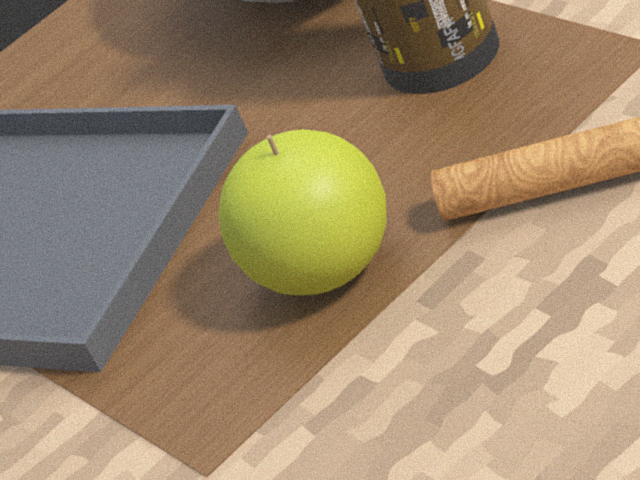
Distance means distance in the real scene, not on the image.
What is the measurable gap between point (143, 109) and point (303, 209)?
0.218 metres

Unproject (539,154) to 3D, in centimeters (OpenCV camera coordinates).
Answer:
(10.3, -4.0, 83.4)

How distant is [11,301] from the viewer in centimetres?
92.4

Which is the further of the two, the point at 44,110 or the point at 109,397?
the point at 44,110

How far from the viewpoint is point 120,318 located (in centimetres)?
87.4

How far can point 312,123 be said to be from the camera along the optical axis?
96.1 cm

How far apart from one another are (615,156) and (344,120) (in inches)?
7.10

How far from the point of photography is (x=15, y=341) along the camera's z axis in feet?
2.857

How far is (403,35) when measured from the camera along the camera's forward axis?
0.923 m

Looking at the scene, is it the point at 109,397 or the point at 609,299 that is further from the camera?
the point at 109,397

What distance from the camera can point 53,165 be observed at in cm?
101.0

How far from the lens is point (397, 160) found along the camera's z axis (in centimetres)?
91.0

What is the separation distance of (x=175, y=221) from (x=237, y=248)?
0.100 meters

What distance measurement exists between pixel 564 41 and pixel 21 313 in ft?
1.045

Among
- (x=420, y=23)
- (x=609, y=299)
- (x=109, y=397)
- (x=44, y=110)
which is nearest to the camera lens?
(x=609, y=299)

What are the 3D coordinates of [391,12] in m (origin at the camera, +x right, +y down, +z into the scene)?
(0.037, -0.117, 0.915)

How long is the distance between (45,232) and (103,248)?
0.046 m

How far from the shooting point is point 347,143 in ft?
2.726

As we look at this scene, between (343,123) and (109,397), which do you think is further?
(343,123)

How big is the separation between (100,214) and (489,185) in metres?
0.232

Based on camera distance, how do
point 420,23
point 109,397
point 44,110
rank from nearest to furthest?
point 109,397 → point 420,23 → point 44,110

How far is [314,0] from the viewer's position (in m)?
1.057

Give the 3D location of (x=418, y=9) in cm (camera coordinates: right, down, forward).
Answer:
(5.1, -11.8, 91.1)
